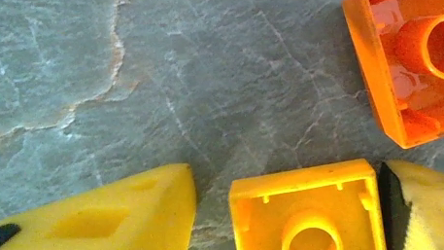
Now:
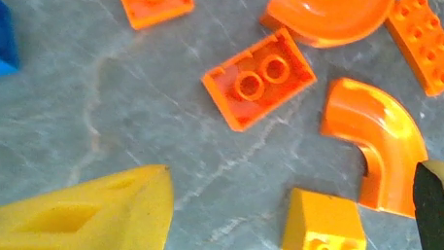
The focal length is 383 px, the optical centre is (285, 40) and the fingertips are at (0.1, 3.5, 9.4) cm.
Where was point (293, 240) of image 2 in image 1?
out of view
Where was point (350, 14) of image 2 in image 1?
out of view
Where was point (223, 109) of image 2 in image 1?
[373, 77]
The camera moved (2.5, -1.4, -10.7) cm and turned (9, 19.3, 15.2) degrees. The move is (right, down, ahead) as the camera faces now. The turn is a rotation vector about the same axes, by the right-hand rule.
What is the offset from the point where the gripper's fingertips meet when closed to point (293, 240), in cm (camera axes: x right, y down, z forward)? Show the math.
Same point in image 1: out of view, so can't triangulate
Depth ≈ 18.5 cm
Right of the camera = (x - centre x) * depth / focal length = (293 - 285) * 18.5 / 383 = 0.4 cm
Down from the camera = (y - centre y) * depth / focal length = (240 - 40) * 18.5 / 383 = 9.7 cm
Offset = (right, down, depth) - fingertips = (0.4, 9.7, 18.5) - (0.1, 3.5, 9.4) = (0.3, 6.2, 9.1) cm
Between the fingers? no
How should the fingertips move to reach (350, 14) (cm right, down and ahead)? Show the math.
Same point in image 1: out of view, so can't triangulate
Depth ≈ 22.5 cm
Right of the camera = (x - centre x) * depth / focal length = (350 - 285) * 22.5 / 383 = 3.8 cm
Down from the camera = (y - centre y) * depth / focal length = (14 - 40) * 22.5 / 383 = -1.5 cm
Offset = (right, down, depth) - fingertips = (3.8, -1.5, 22.5) - (0.1, 3.5, 9.4) = (3.7, -5.0, 13.1) cm
Between the fingers? no
